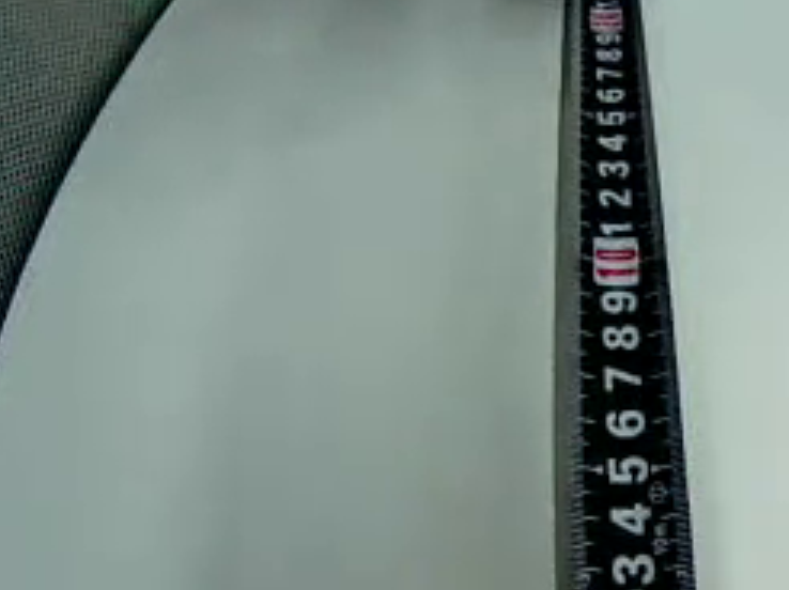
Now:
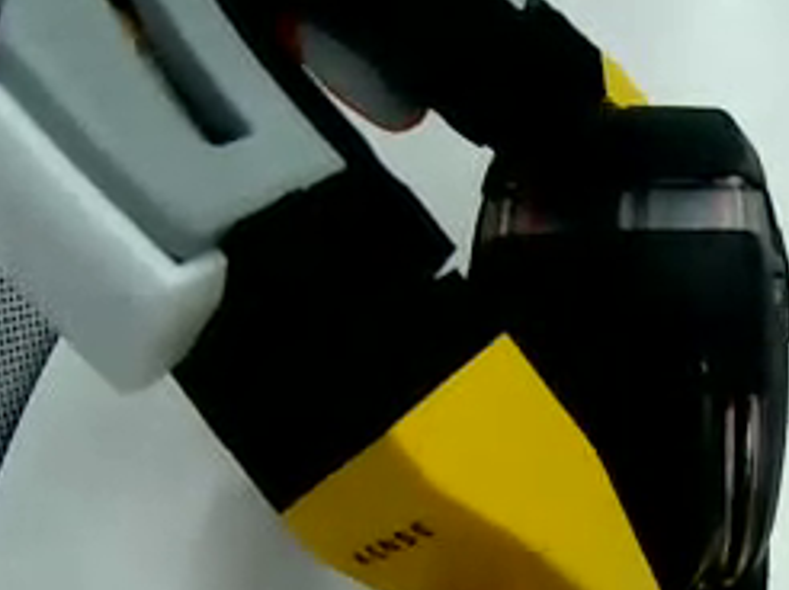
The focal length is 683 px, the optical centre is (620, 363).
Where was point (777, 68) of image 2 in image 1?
out of view
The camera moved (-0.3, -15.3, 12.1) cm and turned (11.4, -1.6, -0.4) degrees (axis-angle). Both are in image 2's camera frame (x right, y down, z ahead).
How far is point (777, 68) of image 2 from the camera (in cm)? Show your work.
In image 1: out of view, so can't triangulate
Depth by eye ≈ 27.1 cm
